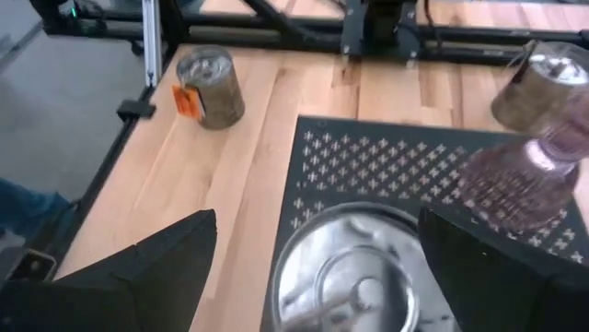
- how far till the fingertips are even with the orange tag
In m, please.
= 0.297
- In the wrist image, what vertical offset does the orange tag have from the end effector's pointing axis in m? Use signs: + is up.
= 0.010
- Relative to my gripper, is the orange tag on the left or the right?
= left
